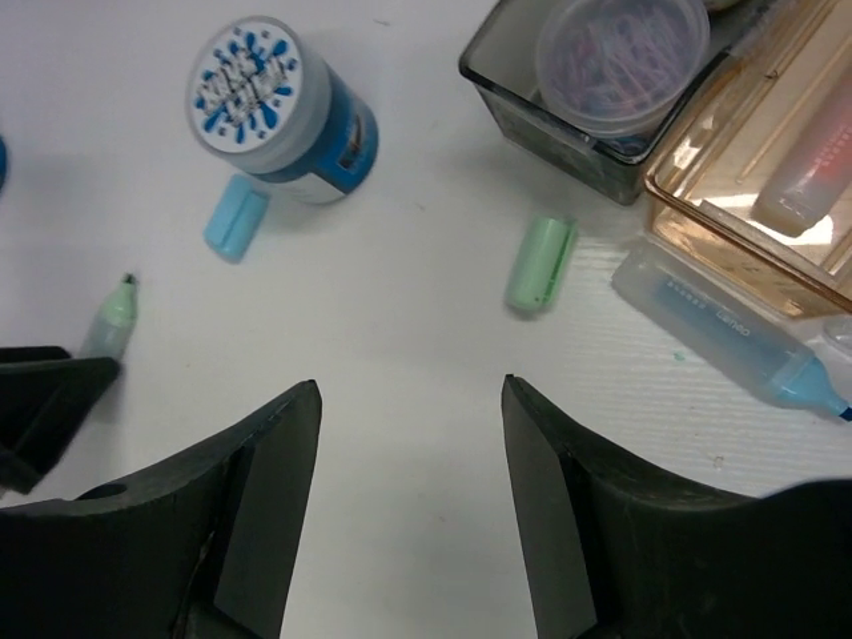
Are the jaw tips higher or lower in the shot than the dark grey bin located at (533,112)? Lower.
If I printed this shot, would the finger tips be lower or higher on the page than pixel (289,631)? Higher.
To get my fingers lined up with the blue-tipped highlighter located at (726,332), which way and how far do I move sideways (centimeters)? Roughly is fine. 12 to the right
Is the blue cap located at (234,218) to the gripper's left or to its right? left
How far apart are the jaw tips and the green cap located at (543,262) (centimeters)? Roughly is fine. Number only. 10
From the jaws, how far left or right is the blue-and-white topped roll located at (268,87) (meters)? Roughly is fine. 0.06 to the left
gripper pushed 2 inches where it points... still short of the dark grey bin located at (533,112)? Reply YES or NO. YES.
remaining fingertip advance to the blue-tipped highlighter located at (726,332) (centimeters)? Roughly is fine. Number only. 5
